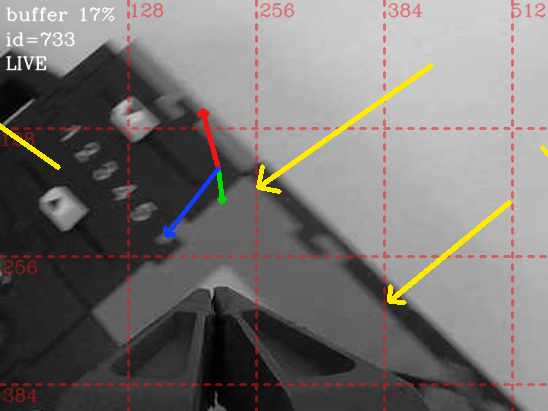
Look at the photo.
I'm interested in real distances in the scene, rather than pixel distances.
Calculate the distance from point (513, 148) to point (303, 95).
13cm
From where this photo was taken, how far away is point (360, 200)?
37cm
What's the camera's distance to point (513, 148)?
38cm
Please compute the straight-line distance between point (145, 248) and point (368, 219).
15cm
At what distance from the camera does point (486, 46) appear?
41cm
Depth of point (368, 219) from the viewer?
37cm
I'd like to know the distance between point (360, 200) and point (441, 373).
14cm
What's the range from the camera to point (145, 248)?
27cm
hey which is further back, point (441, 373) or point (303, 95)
point (303, 95)
